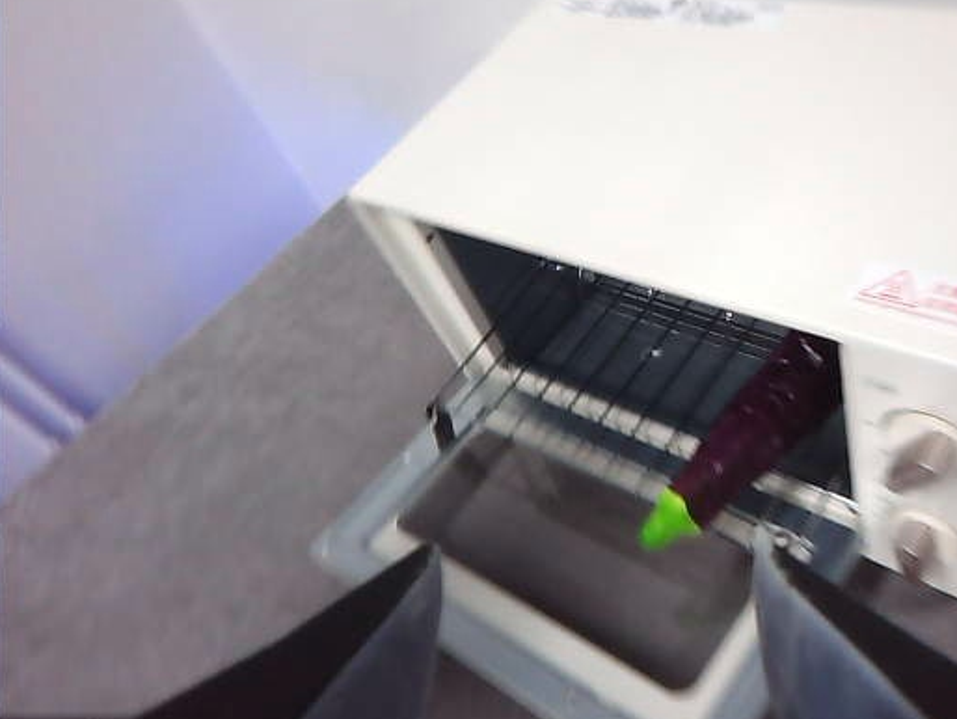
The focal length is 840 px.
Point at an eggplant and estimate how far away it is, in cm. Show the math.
Position in the image: (756, 429)
Opposite edges: (716, 423), (769, 470)
Size in the image = √((769 - 716)² + (470 - 423)²) = 71 px
True size ≈ 3.5 cm
Depth = focal length · true size / size in the image = 840 · 3.5 / 71 = 41.4 cm
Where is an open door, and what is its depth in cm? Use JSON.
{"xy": [555, 600], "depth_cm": 50.4}
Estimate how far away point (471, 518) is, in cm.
55.8
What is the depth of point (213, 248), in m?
1.391
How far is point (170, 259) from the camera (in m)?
1.347
